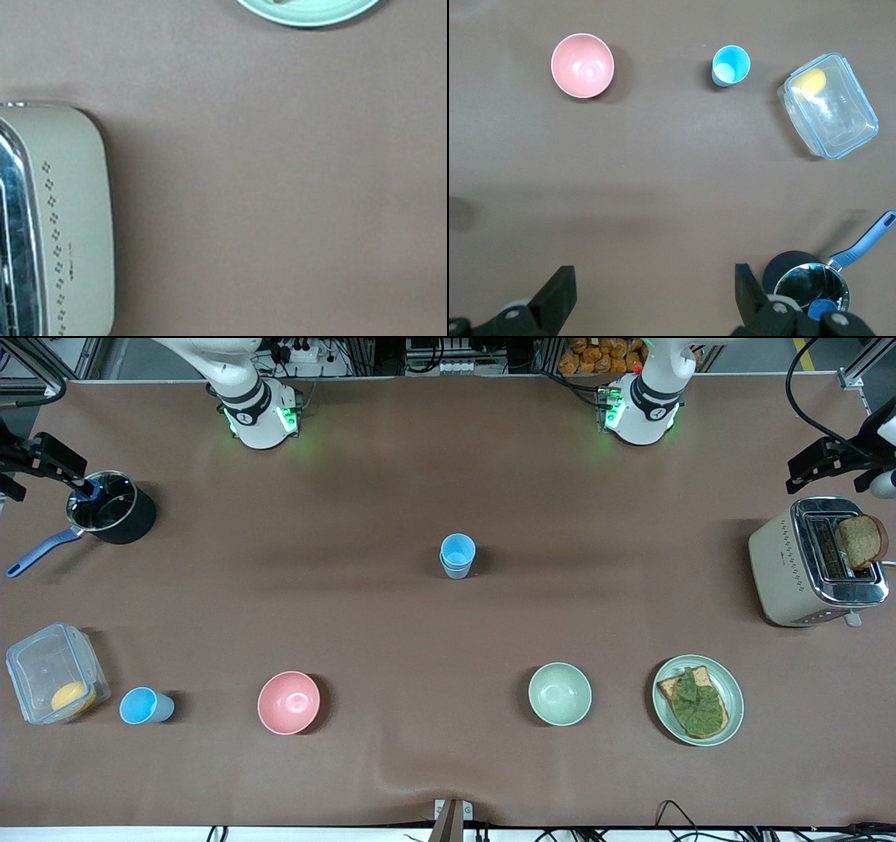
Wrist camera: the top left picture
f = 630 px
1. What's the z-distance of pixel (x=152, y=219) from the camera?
64.0 cm
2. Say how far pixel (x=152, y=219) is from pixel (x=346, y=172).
20.1 cm
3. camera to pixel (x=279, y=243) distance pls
62.0 cm
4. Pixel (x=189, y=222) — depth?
63.4 cm
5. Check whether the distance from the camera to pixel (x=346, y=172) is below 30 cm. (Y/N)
N
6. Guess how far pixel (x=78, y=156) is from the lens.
56.1 cm
